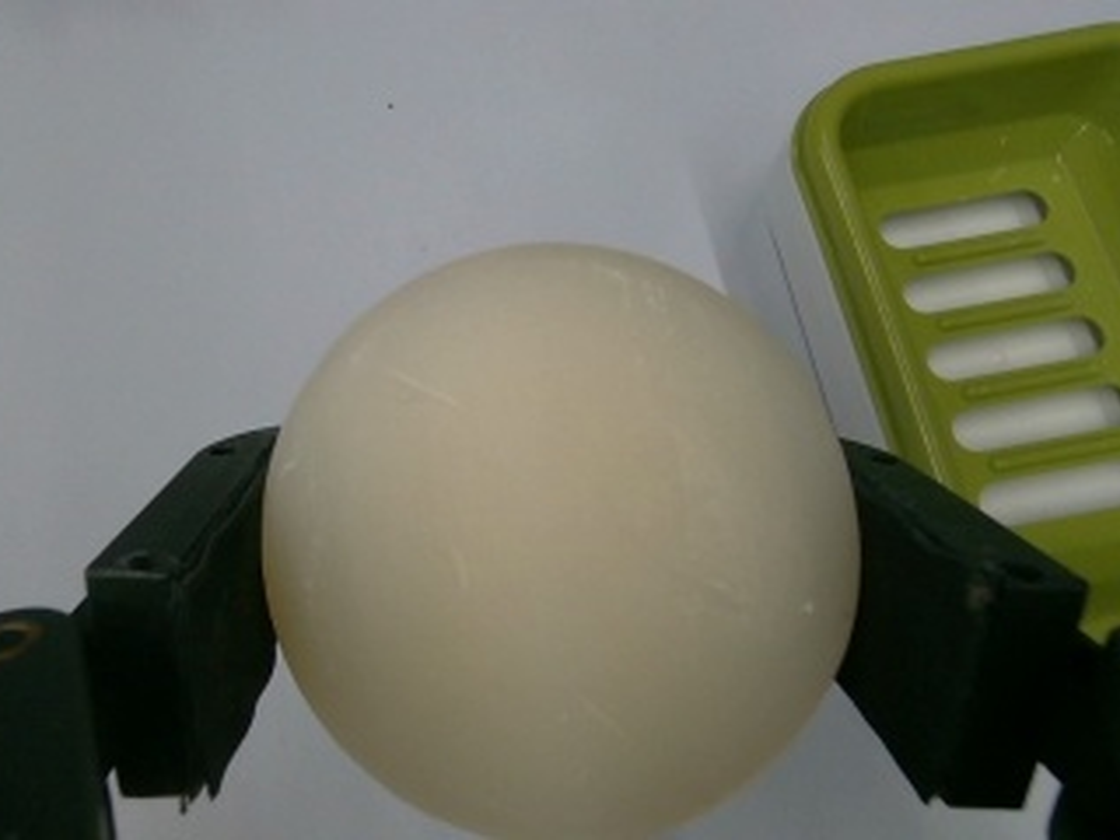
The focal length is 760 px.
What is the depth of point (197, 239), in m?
0.205
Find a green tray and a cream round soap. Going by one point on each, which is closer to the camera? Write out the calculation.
Green tray: at (1002, 159), depth: about 19.0 cm
Cream round soap: at (561, 523), depth: about 7.1 cm
Compare the depths: 7.1 < 19.0
Closer: cream round soap
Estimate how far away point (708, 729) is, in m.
0.071
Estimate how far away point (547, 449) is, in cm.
7.1
